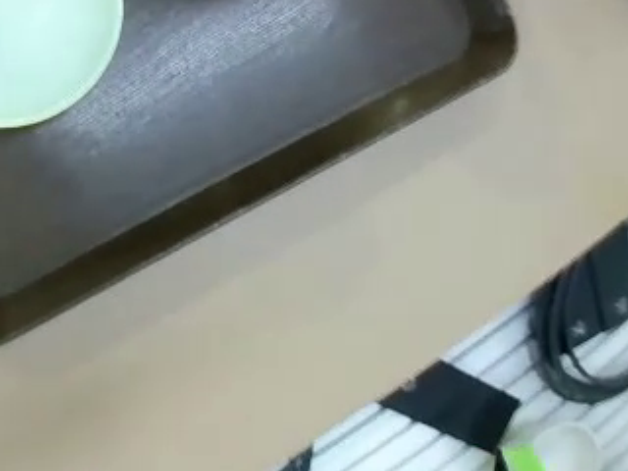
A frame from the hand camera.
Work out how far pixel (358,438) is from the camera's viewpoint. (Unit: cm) 66.0 cm
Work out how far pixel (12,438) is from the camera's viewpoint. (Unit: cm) 38.3 cm
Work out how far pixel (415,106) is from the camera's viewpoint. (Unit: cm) 45.0 cm
